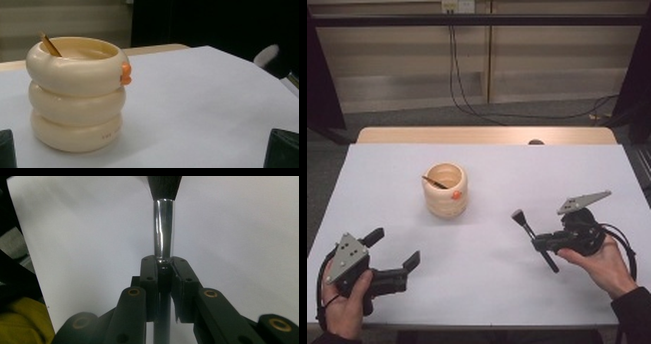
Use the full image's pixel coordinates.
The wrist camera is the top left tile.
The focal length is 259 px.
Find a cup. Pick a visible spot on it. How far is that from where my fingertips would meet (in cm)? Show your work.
Where the fingertips would meet: pixel (135, 138), depth ≈ 11.4 cm
Cup: pixel (75, 96), depth ≈ 23.4 cm
Ahead = object depth − fingertip depth = 23.4 − 11.4 = 12.0 cm
Right of the fingertips ≈ -4.4 cm
Down from the fingertips ≈ -3.1 cm
Distance = √(ahead² + right² + down²) = √(12.0² + (-4.4)² + (-3.1)²) = 13.2 cm
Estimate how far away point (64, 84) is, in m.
0.226
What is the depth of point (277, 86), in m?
0.498
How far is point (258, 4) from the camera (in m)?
1.101
